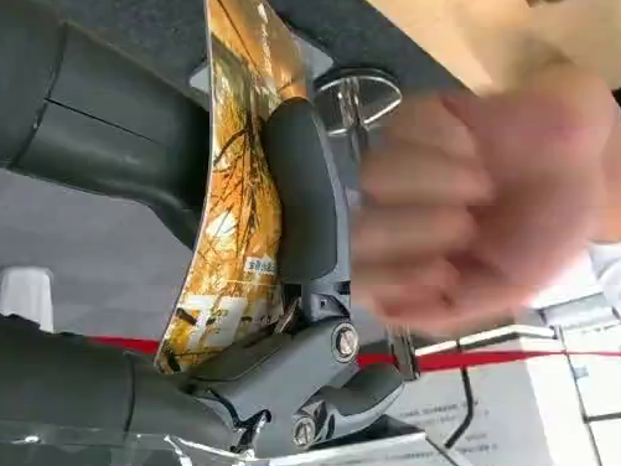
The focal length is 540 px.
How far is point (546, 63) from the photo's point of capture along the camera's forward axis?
482mm

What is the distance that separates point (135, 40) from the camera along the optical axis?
1.355 metres

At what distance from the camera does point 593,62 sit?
1.594 feet

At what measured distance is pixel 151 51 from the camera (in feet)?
4.605

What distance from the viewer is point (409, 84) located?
1763 millimetres

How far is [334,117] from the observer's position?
1840 mm
